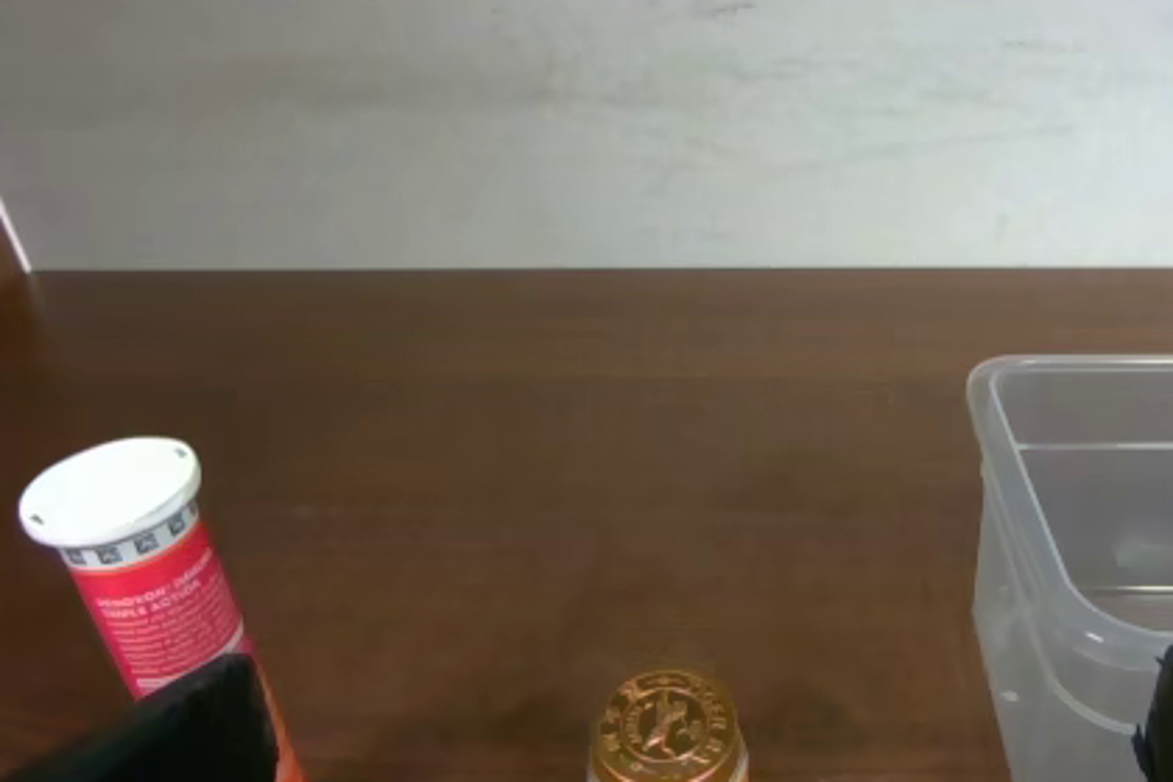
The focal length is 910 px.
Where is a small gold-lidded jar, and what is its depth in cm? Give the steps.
Location: (668, 749)
Opposite edges: (590, 775), (747, 775)
Size in the image = 747 - 590 = 157 px
Physical size ≈ 4.2 cm
Distance from the camera = focal length * physical size / size in the image = 910 * 4.2 / 157 = 24.3 cm
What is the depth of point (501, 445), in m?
0.46
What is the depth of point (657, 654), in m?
0.33
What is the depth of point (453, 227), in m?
0.66
